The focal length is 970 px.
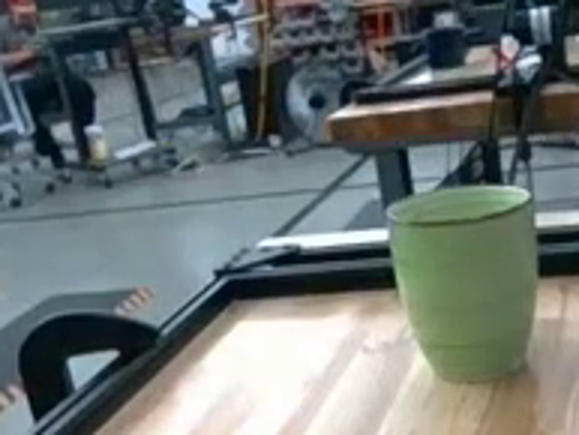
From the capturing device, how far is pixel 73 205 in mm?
4973

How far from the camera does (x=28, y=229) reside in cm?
465.2

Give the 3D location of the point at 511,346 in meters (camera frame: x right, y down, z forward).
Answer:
(0.135, 0.077, 0.573)

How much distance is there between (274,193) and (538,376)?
3830 millimetres

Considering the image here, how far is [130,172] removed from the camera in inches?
217.48

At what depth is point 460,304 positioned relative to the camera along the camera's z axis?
56.3 cm

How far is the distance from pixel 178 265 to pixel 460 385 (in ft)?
10.164

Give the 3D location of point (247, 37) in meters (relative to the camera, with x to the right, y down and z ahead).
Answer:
(-0.180, -0.879, 5.096)

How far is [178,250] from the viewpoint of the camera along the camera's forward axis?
12.510 ft

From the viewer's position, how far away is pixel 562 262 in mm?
724

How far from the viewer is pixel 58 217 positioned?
15.815 feet

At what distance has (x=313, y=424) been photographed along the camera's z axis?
559 mm

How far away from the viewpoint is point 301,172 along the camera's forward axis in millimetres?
4731

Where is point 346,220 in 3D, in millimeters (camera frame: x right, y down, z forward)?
(216, 14, 3550)
